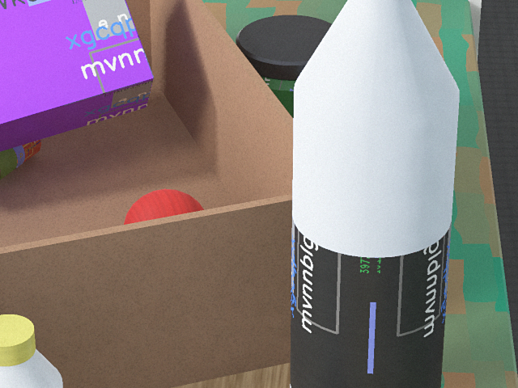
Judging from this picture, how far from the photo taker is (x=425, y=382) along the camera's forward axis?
1.068 meters

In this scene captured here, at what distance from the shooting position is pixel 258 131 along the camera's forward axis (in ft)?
4.151

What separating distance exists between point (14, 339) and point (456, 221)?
0.432 metres

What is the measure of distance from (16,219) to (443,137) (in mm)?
434

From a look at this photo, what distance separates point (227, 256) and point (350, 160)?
17.3 cm

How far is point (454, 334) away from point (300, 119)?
277 mm

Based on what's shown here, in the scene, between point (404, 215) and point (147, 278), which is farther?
point (147, 278)

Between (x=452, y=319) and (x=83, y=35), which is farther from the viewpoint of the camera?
(x=83, y=35)

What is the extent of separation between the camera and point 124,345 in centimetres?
113.7

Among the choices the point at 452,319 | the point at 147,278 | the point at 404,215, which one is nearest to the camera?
the point at 404,215

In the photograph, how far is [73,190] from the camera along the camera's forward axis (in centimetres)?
136.1

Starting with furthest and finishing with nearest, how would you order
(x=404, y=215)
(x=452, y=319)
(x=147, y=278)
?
(x=452, y=319)
(x=147, y=278)
(x=404, y=215)

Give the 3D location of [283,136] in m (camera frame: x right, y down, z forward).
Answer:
(0.016, -0.037, 1.215)

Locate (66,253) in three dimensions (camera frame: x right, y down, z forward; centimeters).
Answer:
(-11.1, 3.4, 109.0)

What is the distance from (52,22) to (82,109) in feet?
0.213

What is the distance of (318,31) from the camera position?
4.435ft

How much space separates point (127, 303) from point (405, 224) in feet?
0.669

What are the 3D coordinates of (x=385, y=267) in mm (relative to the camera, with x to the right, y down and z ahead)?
(68, 39, 1012)

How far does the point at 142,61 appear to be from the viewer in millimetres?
1323

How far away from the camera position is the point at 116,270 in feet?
3.635

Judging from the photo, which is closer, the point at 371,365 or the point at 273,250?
the point at 371,365

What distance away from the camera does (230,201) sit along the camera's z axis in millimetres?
1349

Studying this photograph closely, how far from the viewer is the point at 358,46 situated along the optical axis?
968 mm
